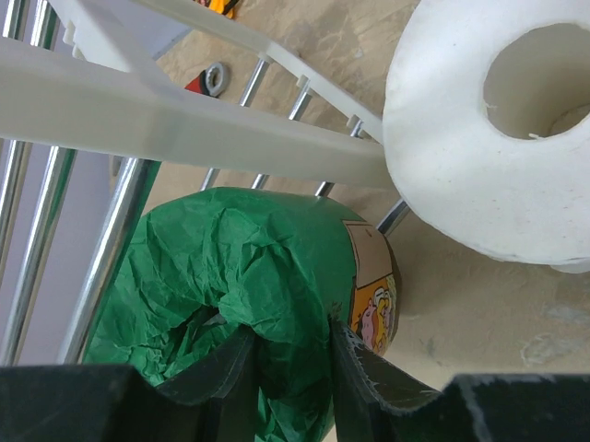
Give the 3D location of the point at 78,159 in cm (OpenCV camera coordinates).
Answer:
(-32.1, -9.1, 59.8)

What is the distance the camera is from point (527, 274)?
211mm

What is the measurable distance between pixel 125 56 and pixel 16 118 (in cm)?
3.7

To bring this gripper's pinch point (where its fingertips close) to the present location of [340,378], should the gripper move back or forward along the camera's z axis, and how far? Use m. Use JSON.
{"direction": "back", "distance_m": 0.046}

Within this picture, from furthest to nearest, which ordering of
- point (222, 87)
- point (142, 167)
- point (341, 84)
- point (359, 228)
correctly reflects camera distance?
point (222, 87) > point (341, 84) > point (359, 228) > point (142, 167)

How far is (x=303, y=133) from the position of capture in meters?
0.137

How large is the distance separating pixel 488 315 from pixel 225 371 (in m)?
0.187

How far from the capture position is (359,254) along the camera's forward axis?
6.51 inches

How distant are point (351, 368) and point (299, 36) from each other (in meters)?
0.306

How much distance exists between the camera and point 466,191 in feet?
0.443

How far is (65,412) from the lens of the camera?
30 millimetres

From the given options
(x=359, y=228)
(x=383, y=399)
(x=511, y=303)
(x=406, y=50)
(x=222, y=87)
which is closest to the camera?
(x=383, y=399)

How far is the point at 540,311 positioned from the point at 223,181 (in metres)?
0.290

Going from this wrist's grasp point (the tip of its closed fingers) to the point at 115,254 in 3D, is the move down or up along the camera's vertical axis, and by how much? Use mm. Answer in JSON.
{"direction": "up", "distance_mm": 27}

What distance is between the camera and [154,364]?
15.7 centimetres

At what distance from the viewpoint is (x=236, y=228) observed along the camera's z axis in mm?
137

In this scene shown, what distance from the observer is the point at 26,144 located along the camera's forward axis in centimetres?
19.9

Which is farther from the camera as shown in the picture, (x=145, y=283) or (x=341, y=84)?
(x=341, y=84)

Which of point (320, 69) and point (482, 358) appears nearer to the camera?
point (482, 358)

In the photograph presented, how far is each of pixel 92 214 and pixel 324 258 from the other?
0.554 metres

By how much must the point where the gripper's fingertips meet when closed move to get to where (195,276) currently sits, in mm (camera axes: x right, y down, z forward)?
(-37, -17, 1)

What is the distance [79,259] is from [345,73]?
47.6 centimetres

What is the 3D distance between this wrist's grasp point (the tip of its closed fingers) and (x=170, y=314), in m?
0.049

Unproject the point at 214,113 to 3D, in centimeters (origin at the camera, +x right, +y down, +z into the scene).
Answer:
(-2.2, -2.9, 10.9)

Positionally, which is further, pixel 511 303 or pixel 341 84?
pixel 341 84

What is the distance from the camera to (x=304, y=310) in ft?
0.423

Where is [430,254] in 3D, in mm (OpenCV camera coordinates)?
(85, 21, 250)
